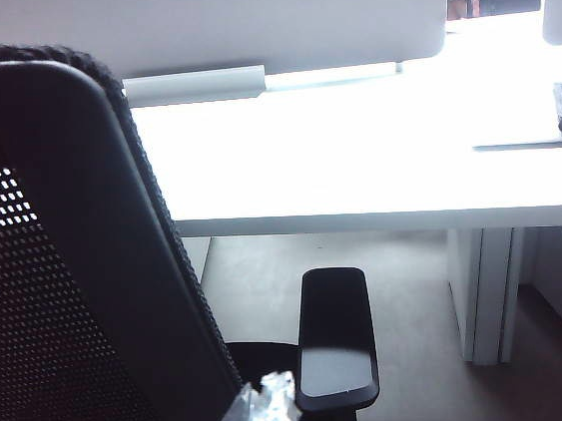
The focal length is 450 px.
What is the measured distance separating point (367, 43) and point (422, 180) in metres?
0.629

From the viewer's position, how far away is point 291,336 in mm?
1383

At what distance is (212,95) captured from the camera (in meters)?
1.137

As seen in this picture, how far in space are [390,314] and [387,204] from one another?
37.41 inches

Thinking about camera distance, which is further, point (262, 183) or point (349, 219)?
point (262, 183)

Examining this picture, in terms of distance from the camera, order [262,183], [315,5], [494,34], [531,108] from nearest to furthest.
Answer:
[262,183] < [531,108] < [315,5] < [494,34]

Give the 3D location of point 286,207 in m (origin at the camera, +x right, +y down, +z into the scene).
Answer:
(0.007, -0.004, 0.543)

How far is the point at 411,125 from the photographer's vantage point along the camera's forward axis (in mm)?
740

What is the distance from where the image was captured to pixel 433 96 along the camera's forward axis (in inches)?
34.16

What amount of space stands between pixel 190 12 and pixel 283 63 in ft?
0.811

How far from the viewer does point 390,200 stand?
0.521 meters

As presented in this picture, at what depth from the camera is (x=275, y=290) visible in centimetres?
162.2

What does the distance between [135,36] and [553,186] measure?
39.91 inches

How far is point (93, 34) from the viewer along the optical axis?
116.3 centimetres

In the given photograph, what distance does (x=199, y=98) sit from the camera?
1.143 metres

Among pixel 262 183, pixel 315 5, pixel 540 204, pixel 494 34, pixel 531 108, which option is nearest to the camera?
pixel 540 204

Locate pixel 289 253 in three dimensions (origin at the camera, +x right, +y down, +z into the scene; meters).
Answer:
(0.036, 0.175, 1.817)

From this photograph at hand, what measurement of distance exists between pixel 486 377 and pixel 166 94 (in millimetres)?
1082

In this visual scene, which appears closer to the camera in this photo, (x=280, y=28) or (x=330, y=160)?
(x=330, y=160)

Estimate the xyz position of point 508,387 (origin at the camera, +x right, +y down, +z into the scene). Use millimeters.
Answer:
(561, 437, 1096)

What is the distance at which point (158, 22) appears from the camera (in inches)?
44.05

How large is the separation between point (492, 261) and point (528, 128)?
20.09 inches

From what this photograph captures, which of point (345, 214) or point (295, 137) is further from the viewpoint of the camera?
point (295, 137)
